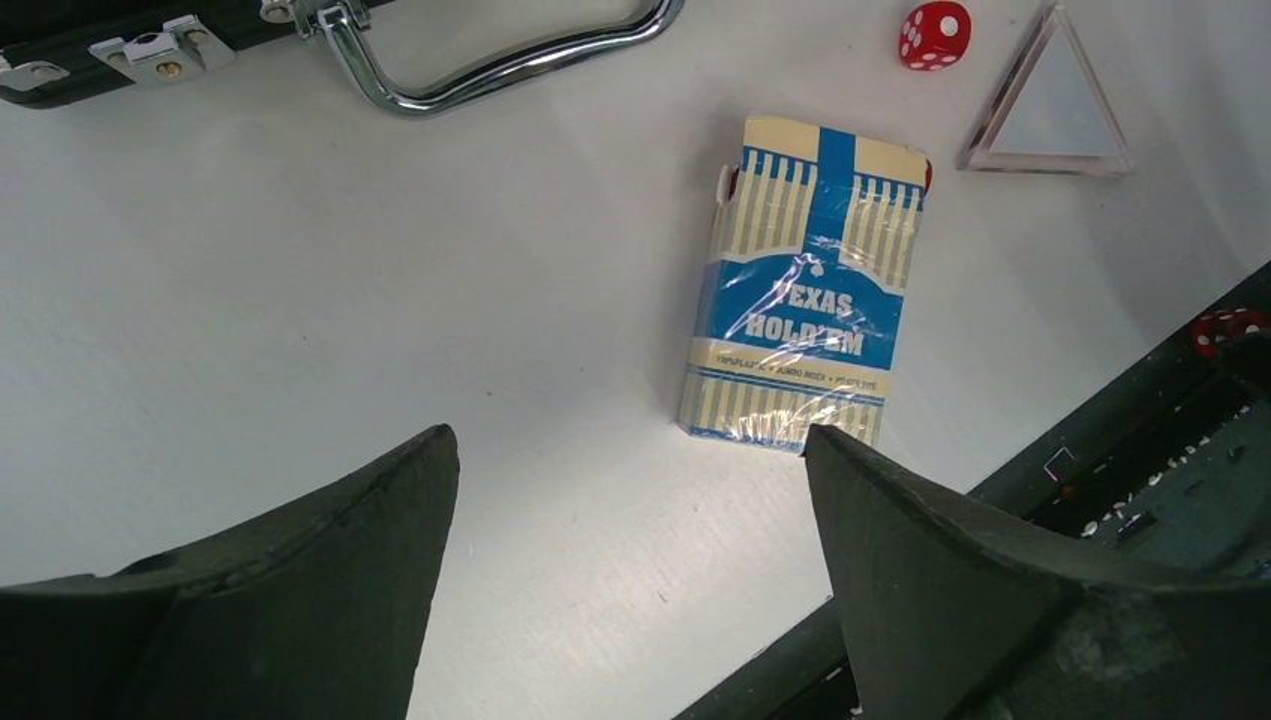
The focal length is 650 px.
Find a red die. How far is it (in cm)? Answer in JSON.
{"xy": [933, 56], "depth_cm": 22.4}
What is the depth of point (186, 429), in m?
0.206
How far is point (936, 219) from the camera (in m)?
0.238
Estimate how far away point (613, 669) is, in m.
0.229
